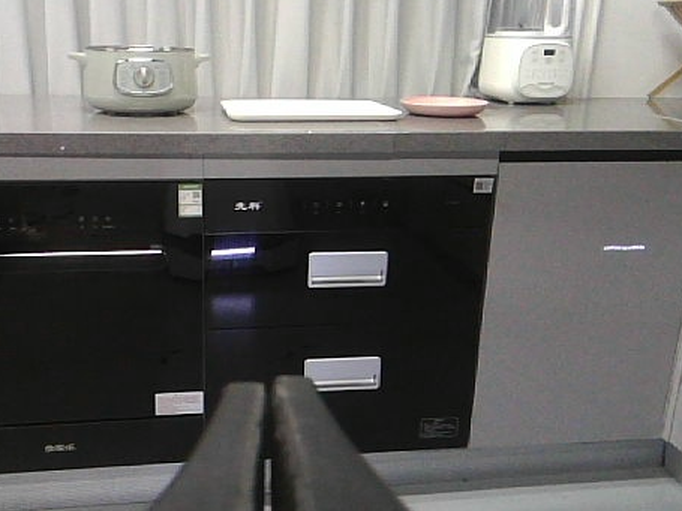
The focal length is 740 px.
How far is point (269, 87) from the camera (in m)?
2.010
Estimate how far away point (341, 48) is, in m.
1.985
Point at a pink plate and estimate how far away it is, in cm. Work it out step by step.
Position in the image: (444, 104)
Edges: (405, 106), (483, 106)
Size in the image = 483 - 405 = 78 px
Real size ≈ 16.9 cm
Depth = focal length × real size / size in the image = 740 × 16.9 / 78 = 160.3 cm
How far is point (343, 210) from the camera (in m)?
1.467
